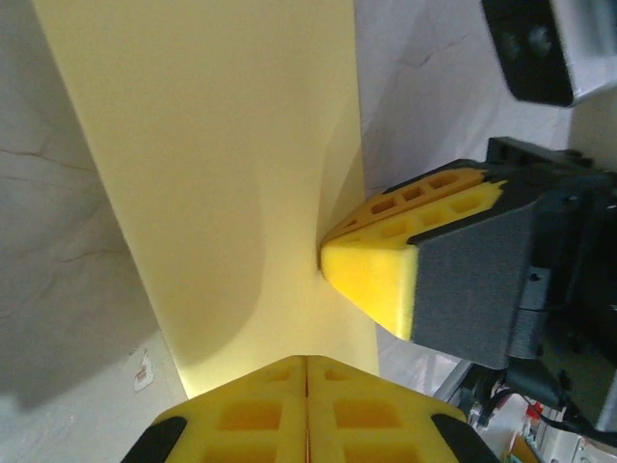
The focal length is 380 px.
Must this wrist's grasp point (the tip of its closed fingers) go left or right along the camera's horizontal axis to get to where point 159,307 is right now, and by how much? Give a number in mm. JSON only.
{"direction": "left", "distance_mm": 39}

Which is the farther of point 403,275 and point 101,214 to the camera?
point 403,275

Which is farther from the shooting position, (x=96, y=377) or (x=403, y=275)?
(x=403, y=275)

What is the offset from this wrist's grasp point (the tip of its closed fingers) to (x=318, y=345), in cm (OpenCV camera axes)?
(0.6, 1.2, 6.6)

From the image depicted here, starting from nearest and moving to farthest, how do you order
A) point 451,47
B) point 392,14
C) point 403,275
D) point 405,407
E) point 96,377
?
point 405,407
point 96,377
point 403,275
point 392,14
point 451,47

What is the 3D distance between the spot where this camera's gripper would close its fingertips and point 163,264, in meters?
0.046

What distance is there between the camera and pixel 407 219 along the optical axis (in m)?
0.126

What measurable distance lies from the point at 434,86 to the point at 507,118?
0.379 ft

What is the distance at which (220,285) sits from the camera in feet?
0.369

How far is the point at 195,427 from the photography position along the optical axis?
6.1 cm

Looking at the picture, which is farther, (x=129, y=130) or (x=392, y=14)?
(x=392, y=14)

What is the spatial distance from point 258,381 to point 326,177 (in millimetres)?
78

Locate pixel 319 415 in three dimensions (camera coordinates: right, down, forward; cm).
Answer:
(0.3, 3.1, 6.5)

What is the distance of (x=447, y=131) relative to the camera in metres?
0.195

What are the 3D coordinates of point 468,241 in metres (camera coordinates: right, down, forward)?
(0.048, 0.003, 0.109)

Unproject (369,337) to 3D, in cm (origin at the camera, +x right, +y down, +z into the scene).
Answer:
(3.4, 5.2, 19.0)

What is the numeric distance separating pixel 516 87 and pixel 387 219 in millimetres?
69

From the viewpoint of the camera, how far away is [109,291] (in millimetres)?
89

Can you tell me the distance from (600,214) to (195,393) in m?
0.132

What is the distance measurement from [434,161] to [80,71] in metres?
0.163

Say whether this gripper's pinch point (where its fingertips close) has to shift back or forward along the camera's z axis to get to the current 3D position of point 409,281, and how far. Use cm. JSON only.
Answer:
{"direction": "forward", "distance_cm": 2.3}

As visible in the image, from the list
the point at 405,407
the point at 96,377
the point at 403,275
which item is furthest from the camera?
the point at 403,275

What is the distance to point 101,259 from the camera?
86 mm

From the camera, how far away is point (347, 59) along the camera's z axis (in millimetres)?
127

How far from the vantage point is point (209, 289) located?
11.0cm

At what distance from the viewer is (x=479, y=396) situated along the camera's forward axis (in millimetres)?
371

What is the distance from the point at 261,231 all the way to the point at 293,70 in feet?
0.161
